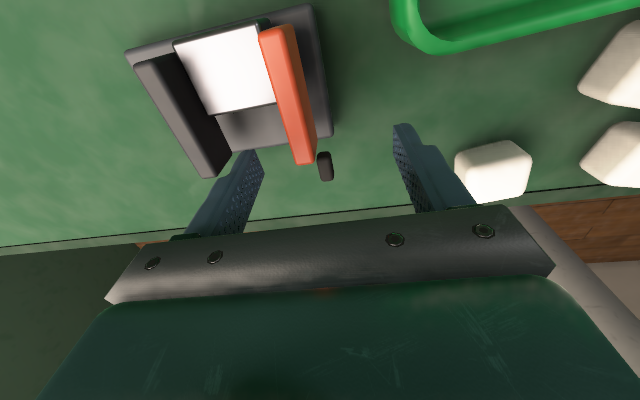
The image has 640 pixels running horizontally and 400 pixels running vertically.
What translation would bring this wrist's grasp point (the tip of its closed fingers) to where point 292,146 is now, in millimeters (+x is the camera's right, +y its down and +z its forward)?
(-20, -2, -3)

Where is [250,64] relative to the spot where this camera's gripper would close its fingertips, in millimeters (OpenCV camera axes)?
(-43, -49, -12)

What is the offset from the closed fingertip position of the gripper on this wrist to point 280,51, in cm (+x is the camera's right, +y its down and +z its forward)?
(-2.2, -4.1, -3.6)

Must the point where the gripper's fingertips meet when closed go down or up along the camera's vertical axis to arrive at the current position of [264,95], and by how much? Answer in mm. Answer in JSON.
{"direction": "up", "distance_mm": 35}

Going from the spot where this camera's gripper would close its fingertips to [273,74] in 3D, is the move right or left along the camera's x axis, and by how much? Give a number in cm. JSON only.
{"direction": "left", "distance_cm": 2.6}

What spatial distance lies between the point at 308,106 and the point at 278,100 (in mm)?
29

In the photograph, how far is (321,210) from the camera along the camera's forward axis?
0.274 m

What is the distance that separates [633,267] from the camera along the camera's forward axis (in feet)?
4.583

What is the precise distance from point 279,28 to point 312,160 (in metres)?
0.071

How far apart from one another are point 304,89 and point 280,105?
2.5cm

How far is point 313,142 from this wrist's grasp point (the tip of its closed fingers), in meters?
0.012

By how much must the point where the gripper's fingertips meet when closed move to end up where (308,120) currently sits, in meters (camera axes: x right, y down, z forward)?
(-0.009, -0.019, -0.003)

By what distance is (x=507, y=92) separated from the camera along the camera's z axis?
0.182 metres

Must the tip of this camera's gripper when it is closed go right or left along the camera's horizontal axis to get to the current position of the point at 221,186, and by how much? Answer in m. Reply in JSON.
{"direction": "left", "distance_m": 0.053}

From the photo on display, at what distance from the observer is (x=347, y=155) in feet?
0.741

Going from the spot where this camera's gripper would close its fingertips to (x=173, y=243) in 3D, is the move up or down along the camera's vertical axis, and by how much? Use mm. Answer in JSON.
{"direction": "down", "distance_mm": 45}

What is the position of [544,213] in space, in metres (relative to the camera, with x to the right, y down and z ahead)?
(1.184, 0.071, 1.228)

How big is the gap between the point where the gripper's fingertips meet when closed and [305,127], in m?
0.019

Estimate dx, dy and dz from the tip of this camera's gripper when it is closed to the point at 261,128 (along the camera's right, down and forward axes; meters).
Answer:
(-0.051, -0.028, 0.045)

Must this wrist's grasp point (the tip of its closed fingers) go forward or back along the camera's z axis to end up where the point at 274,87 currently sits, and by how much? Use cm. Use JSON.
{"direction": "back", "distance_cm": 2.5}
